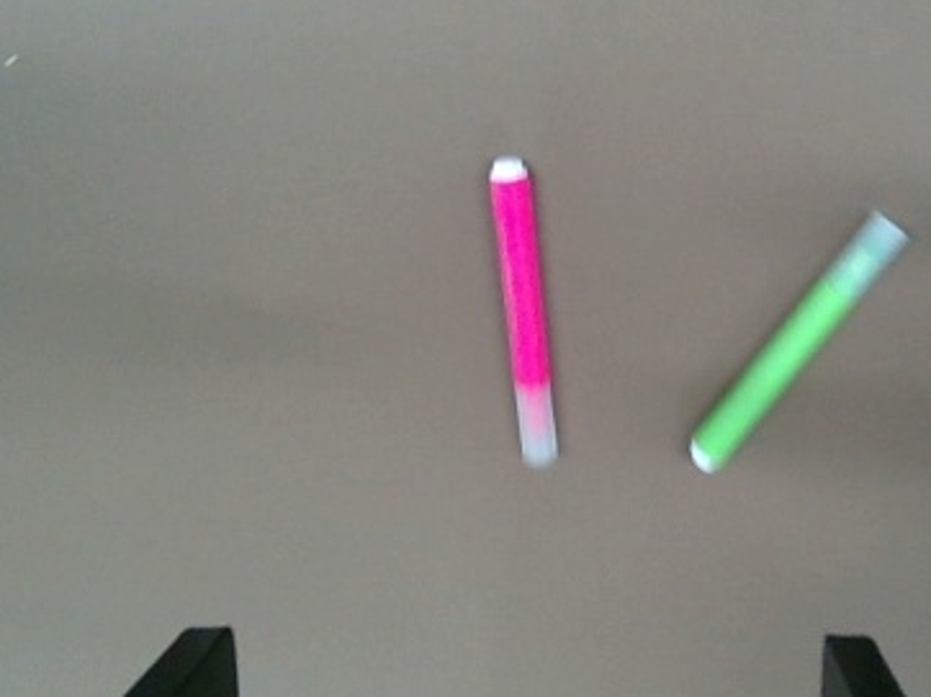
The pink pen @ (510, 178) is positioned to the gripper's left.
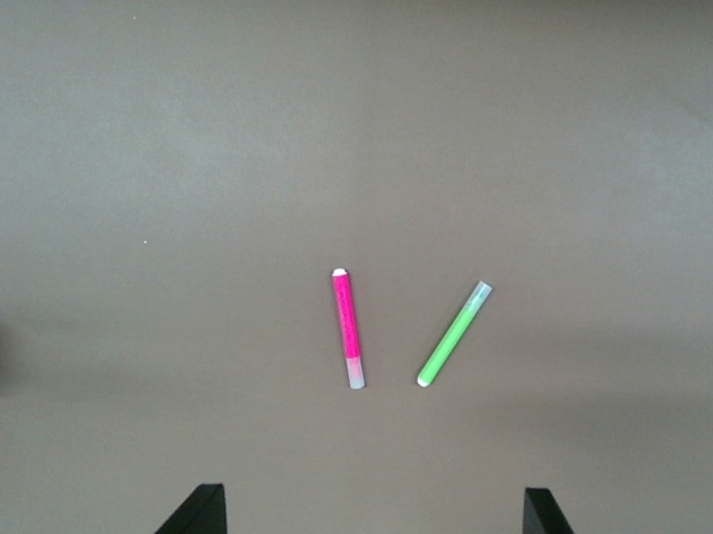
The pink pen @ (338, 278) is positioned to the gripper's left.
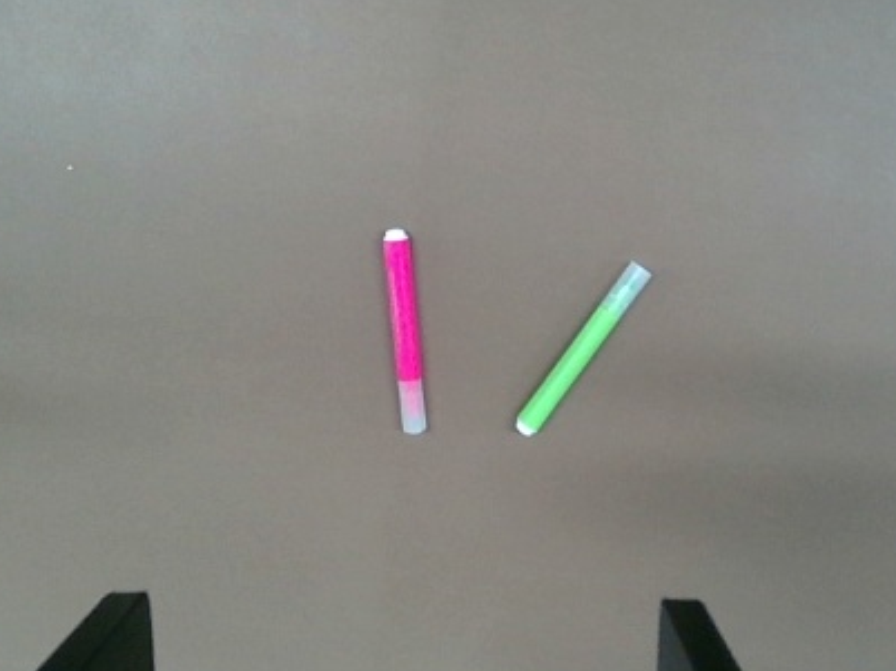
The pink pen @ (393, 246) is positioned to the gripper's left.
